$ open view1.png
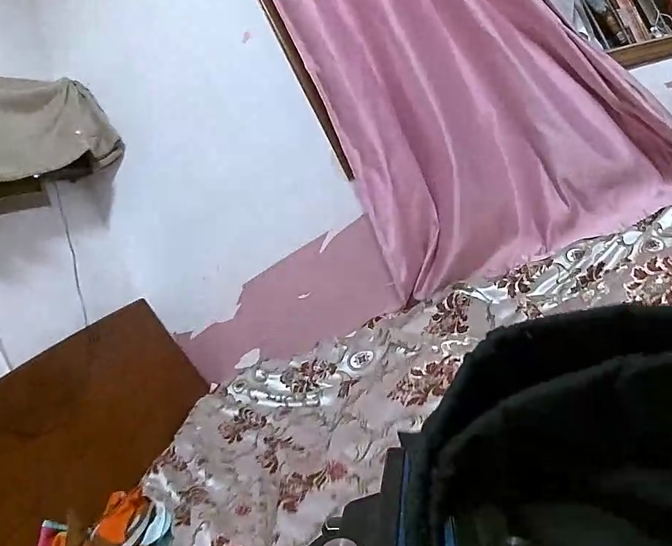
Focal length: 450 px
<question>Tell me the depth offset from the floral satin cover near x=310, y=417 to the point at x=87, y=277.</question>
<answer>about 1.2 ft</answer>
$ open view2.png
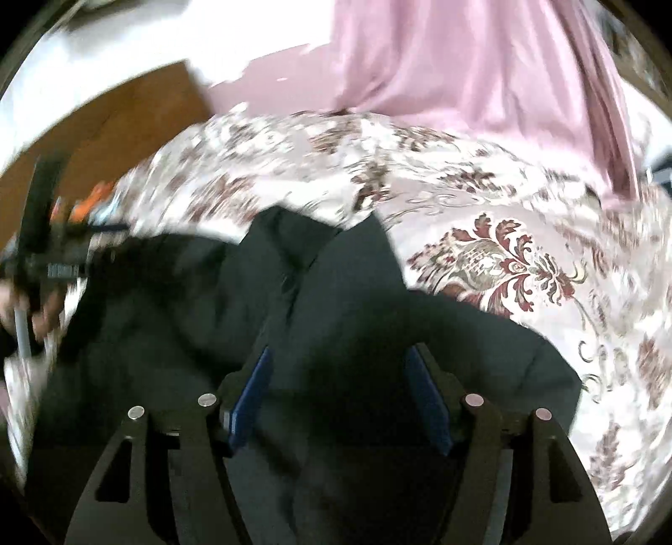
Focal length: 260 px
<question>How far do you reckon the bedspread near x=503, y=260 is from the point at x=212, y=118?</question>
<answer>about 4.6 ft</answer>
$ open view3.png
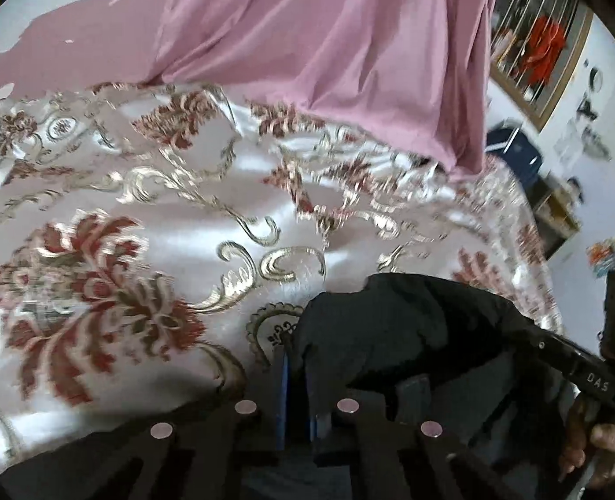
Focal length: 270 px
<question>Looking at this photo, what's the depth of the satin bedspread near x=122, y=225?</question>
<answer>about 0.6 ft</answer>
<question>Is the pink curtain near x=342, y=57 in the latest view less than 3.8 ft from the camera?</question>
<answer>yes</answer>
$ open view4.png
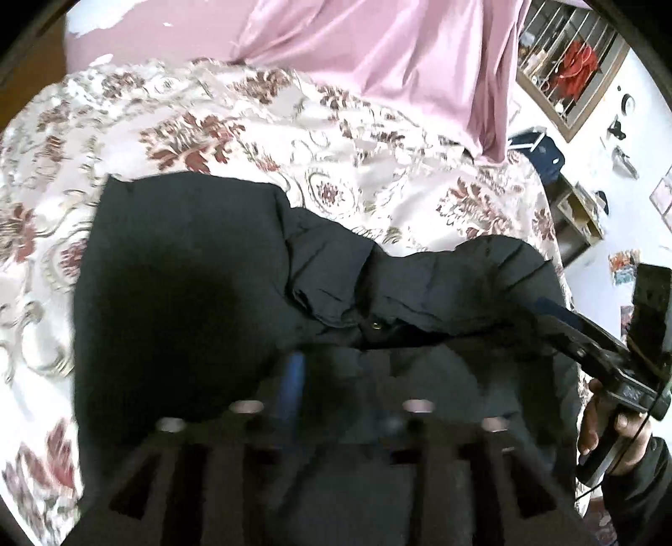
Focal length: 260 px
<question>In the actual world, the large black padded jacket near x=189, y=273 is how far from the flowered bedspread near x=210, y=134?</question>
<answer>about 0.7 ft</answer>
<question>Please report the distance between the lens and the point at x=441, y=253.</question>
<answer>about 0.9 ft</answer>
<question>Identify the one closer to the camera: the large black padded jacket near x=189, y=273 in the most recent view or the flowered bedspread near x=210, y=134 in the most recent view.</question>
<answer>the large black padded jacket</answer>
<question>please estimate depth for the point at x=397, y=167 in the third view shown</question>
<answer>about 2.0 ft</answer>
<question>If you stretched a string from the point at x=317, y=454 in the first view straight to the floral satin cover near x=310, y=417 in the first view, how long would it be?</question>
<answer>about 0.7 ft</answer>
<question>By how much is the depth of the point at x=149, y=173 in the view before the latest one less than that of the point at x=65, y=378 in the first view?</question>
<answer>2.7 ft</answer>
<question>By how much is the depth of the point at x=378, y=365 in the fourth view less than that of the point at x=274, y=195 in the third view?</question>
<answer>0.4 ft</answer>
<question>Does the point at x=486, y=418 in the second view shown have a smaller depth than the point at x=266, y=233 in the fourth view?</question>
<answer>yes</answer>
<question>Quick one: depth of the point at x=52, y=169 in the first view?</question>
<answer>about 4.2 ft</answer>
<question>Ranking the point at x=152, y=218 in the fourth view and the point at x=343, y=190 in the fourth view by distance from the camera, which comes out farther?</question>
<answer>the point at x=343, y=190 in the fourth view</answer>
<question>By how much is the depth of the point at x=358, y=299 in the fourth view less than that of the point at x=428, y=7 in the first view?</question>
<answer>3.2 ft</answer>
